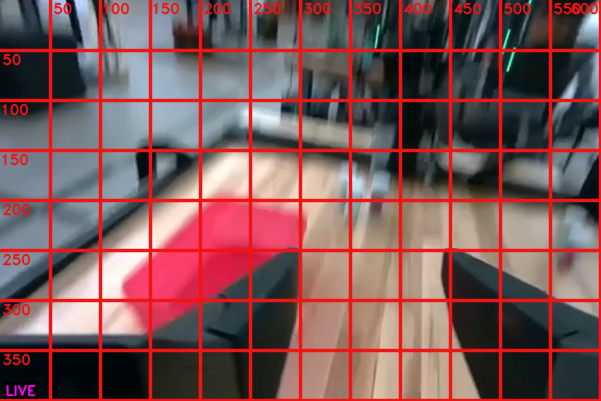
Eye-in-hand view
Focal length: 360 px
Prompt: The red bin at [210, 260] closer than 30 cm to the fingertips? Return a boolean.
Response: false

